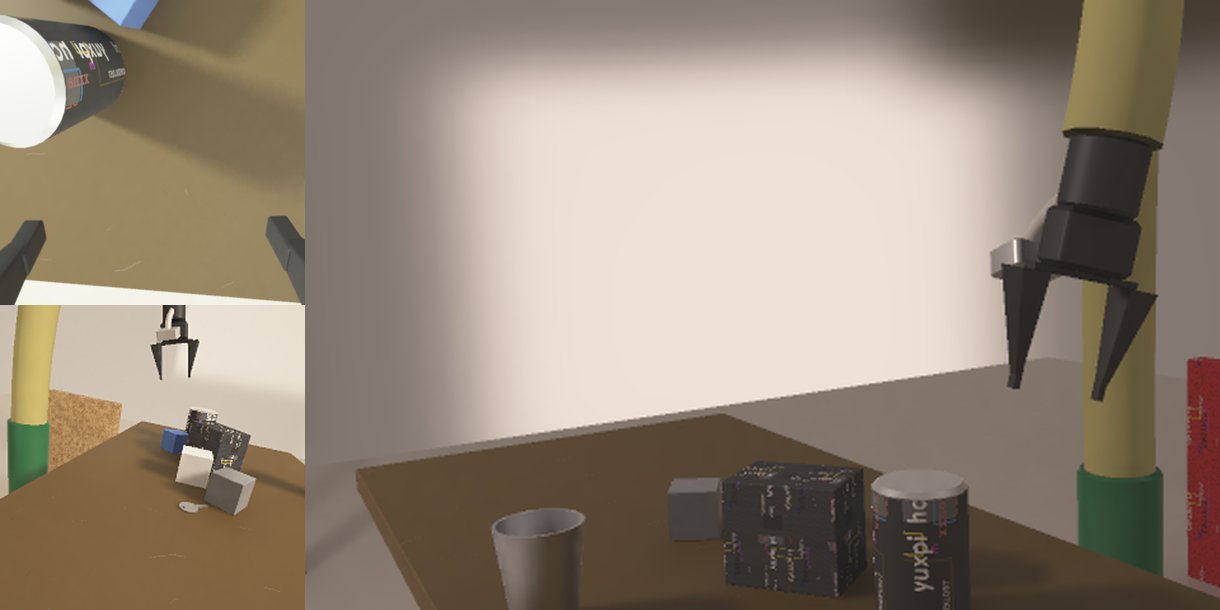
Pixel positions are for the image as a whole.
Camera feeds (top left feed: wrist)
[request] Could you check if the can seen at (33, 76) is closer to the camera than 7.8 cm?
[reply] Nope
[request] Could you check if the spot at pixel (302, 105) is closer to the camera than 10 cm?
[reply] Nope
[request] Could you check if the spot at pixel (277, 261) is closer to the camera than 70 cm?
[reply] Yep
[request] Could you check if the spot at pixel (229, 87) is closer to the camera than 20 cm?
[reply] Nope
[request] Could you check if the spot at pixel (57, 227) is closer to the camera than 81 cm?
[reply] Yep
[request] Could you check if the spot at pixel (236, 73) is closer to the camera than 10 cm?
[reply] Nope
